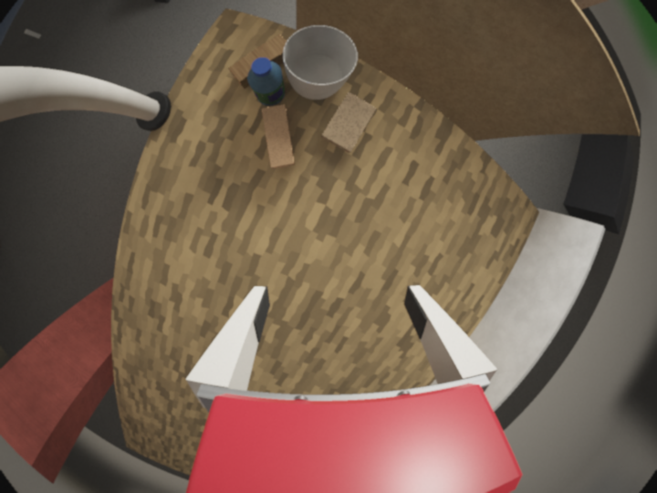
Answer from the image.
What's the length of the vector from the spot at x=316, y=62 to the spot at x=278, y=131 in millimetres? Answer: 182
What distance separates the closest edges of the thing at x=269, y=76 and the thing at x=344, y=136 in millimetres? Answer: 107
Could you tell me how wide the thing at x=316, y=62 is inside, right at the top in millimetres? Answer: 120
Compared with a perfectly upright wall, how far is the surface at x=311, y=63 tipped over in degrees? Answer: 90
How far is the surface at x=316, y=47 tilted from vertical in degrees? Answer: 7
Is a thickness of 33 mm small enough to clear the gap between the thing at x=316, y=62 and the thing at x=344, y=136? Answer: no
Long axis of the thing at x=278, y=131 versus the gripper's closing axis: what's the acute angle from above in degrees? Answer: 81
